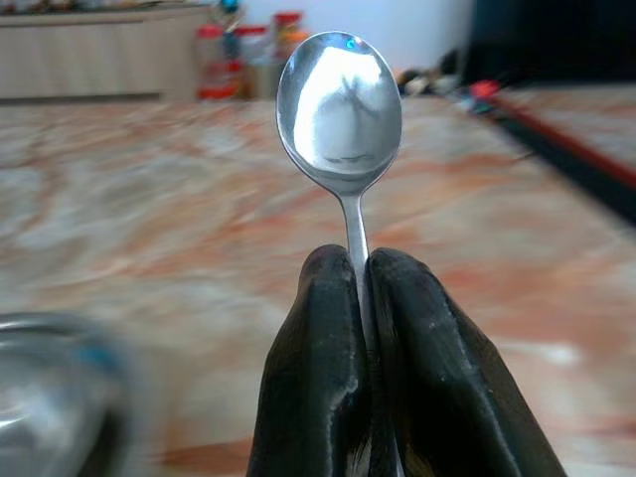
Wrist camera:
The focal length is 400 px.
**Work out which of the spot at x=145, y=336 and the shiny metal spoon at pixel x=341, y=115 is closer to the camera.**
The shiny metal spoon at pixel x=341, y=115.

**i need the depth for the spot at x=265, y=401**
Maybe 6.0 cm.

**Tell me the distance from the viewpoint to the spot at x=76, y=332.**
Somewhere near 18.9 cm.

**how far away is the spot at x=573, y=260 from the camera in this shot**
That's 28.5 cm.

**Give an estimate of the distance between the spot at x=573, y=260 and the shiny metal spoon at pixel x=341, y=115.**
approx 24.2 cm

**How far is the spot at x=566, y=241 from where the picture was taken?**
That's 30.5 cm.

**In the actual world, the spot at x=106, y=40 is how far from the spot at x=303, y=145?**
My estimate is 97.0 cm.

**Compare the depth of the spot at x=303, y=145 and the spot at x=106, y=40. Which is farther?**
The spot at x=106, y=40 is deeper.

